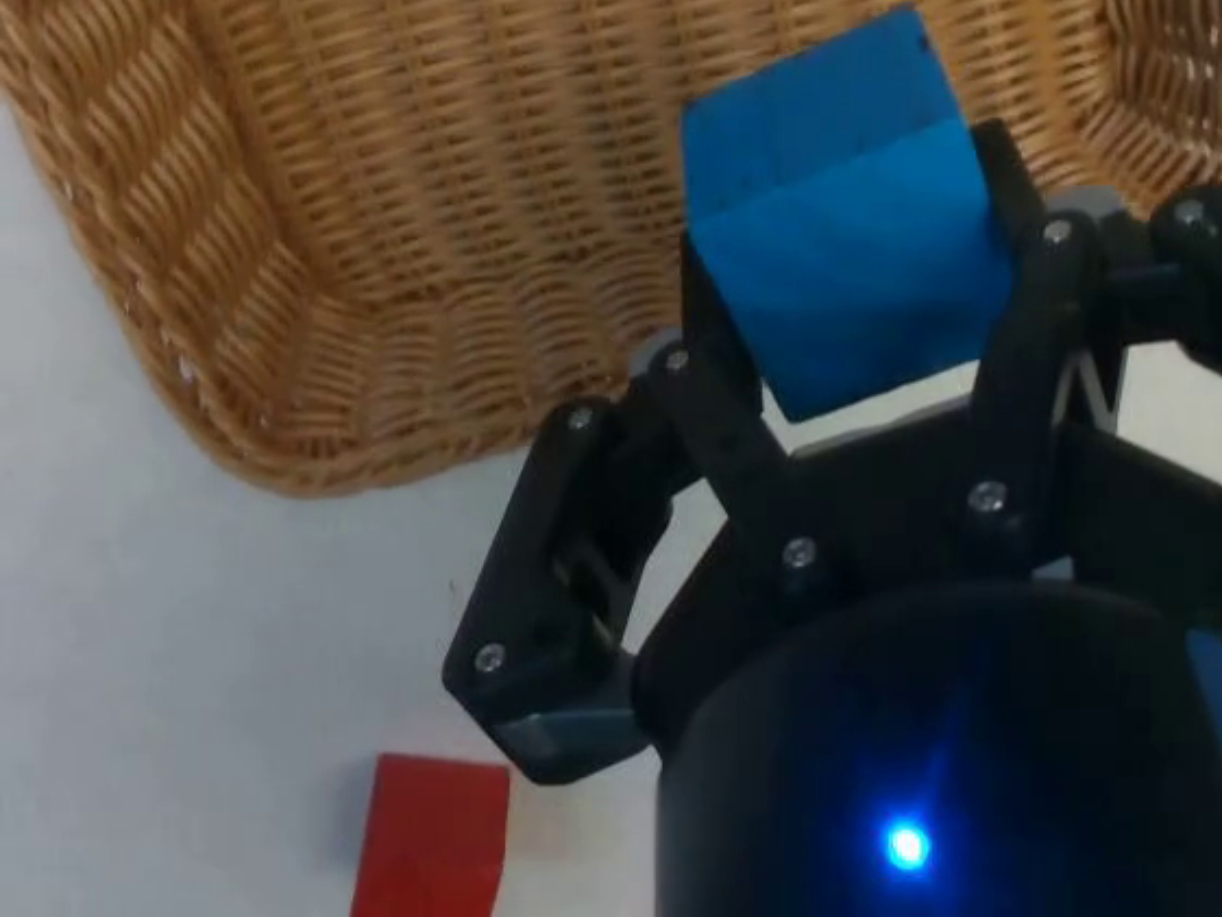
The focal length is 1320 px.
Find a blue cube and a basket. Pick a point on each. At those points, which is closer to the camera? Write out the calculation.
Blue cube: at (850, 269), depth ≈ 19.9 cm
Basket: at (194, 242), depth ≈ 34.8 cm
Comparison: 19.9 < 34.8
Closer to the camera: blue cube
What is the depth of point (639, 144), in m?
0.371
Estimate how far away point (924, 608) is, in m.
0.122
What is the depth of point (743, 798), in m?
0.117
